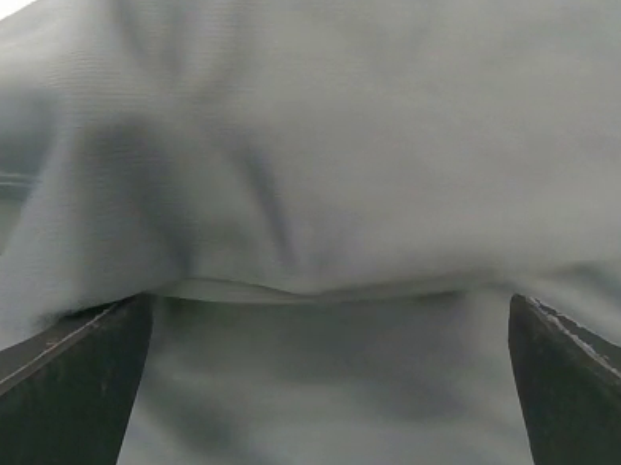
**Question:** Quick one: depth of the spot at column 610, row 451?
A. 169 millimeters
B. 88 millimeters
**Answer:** B.

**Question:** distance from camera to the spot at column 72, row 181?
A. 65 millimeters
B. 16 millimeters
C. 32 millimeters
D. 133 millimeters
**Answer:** D.

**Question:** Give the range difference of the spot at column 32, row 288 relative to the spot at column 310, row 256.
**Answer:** -24 millimeters

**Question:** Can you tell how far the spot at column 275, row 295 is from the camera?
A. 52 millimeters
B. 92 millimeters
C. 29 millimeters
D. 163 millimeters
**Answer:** D.

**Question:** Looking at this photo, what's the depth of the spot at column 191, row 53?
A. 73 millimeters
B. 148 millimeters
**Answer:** B.

